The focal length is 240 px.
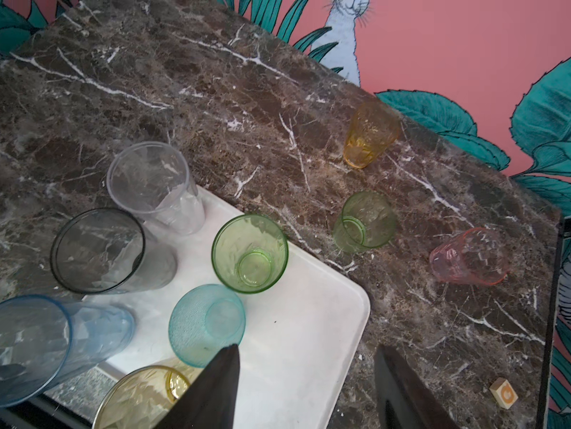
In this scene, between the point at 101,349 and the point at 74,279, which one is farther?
the point at 101,349

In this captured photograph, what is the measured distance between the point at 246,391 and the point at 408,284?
31.0 cm

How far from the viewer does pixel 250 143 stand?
47.0 centimetres

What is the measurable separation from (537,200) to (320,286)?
1.757 ft

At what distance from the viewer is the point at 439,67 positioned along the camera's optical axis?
0.438 metres

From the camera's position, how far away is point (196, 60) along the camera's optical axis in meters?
0.516

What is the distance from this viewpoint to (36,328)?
0.824ft

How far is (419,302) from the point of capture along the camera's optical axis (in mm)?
407

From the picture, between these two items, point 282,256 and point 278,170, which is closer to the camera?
point 282,256

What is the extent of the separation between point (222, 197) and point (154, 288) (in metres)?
0.166

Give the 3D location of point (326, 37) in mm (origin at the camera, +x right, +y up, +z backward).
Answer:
(89, 348, -511)

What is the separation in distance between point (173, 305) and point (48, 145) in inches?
13.01

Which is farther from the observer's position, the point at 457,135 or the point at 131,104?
the point at 457,135

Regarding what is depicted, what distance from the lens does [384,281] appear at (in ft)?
1.354

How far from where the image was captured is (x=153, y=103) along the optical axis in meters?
0.478

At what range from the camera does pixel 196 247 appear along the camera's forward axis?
0.401 m

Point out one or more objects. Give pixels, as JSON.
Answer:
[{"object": "yellow glass", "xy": [132, 402]}]

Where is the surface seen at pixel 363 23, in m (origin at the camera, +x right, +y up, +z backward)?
(0.150, 0.338, -0.455)
